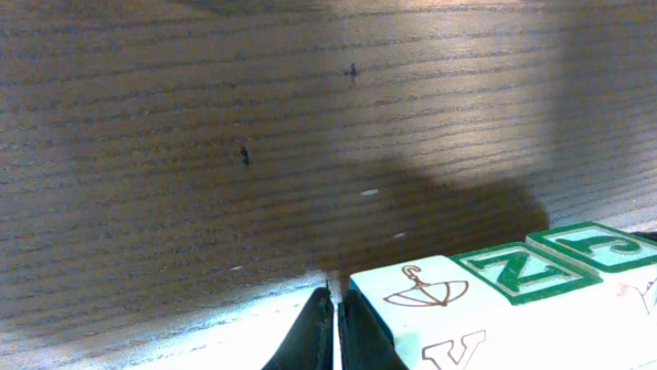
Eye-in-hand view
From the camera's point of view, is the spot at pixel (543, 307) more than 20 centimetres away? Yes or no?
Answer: No.
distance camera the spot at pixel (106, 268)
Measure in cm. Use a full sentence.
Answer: The spot at pixel (106, 268) is at a depth of 9.3 centimetres.
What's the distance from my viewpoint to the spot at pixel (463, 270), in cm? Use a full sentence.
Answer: The range from the camera to the spot at pixel (463, 270) is 9.4 centimetres.
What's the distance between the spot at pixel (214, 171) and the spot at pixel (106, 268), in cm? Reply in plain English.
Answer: Straight-line distance, the spot at pixel (214, 171) to the spot at pixel (106, 268): 3.6 centimetres.
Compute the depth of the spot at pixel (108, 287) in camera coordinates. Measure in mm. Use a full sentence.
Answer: In this image, the depth of the spot at pixel (108, 287) is roughly 93 millimetres.
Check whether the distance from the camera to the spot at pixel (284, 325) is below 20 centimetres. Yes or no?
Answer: Yes.
